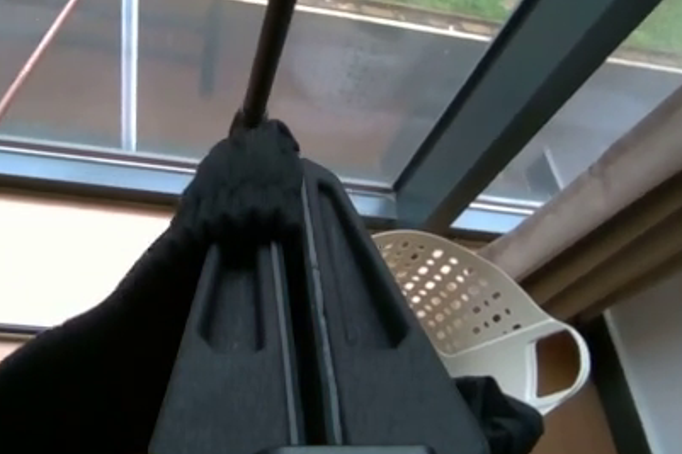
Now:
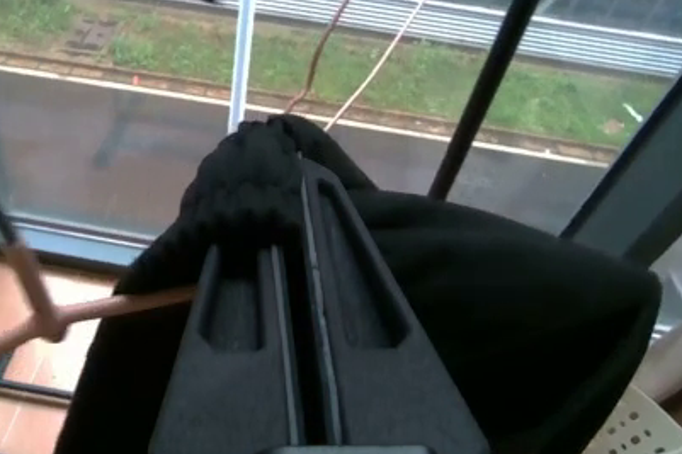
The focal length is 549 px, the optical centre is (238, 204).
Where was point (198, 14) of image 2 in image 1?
out of view
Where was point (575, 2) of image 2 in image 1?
out of view
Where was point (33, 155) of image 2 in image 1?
out of view
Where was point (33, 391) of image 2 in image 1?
out of view
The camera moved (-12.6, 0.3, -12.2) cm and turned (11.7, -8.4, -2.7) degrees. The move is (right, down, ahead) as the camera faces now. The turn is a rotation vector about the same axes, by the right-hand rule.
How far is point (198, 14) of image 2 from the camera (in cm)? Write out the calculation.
Same point in image 1: out of view, so can't triangulate
Depth by eye ≈ 101.3 cm
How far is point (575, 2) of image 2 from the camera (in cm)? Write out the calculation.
Same point in image 1: out of view, so can't triangulate
Depth by eye ≈ 87.3 cm
